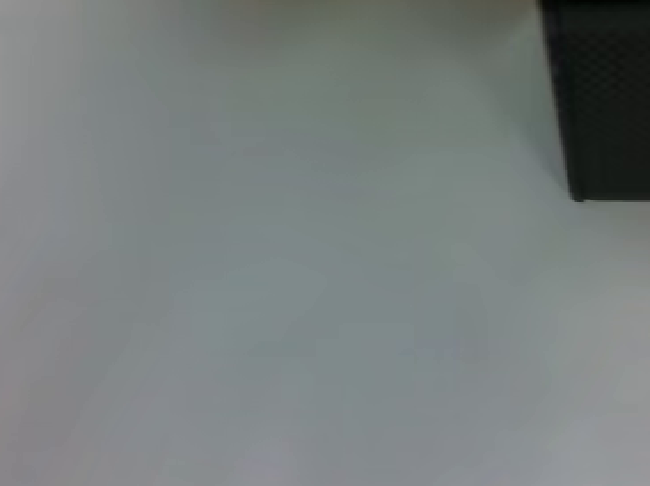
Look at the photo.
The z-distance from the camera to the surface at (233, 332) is 290 mm.
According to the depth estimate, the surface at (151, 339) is 296 mm from the camera.
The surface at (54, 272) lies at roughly 309 mm from the camera.
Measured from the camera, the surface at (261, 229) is 296 mm away.
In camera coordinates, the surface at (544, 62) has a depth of 288 mm.
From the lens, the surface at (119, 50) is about 325 mm away.
